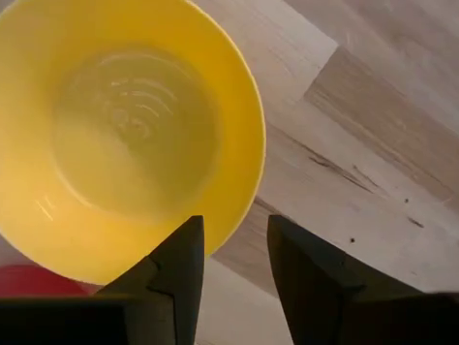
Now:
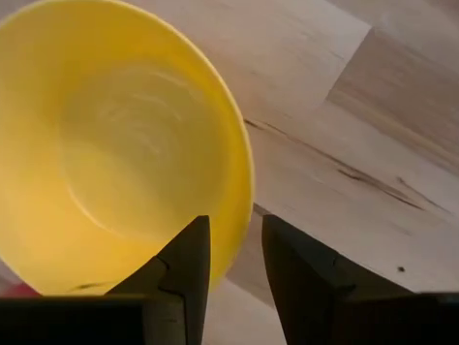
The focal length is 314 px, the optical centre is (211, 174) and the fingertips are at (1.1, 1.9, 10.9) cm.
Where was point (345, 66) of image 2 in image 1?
[318, 73]
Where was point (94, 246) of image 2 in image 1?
[81, 222]
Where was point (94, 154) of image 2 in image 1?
[85, 131]
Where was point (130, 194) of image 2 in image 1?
[121, 172]
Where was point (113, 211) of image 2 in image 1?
[101, 189]
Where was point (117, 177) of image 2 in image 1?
[108, 155]
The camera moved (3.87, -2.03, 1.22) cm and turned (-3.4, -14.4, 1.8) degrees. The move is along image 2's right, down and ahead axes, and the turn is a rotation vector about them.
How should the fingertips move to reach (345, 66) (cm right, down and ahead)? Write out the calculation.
Same point in image 1: (318, 73)
Lens distortion: small
With the camera's turn undone = (318, 73) rotated by (3.4, 14.4, -1.8) degrees = (416, 32)
Shift in x = 416 − 345 = 71 px
Pixels from centre = 416 − 211 = 205 px
Depth = (focal length × move right − pixels from centre × move ahead) ÷ shift = (314 × 3.87 − 205 × 1.22) ÷ 71 = (1215.18 − 250.1) ÷ 71 = 965.08 ÷ 71 = 13.6 cm
Right of the camera = (x − centre x) × depth ÷ focal length = (345 − 211) × 13.6 ÷ 314 = 5.8 cm
Down from the camera = (y − centre y) × depth ÷ focal length = (66 − 174) × 13.6 ÷ 314 = -4.7 cm
From the fingertips = (right, down, depth) − fingertips = (5.8, -4.7, 13.6) − (1.1, 1.9, 10.9) = (4.7, -6.6, 2.7) cm
Would closing now pinch that exact spot? no
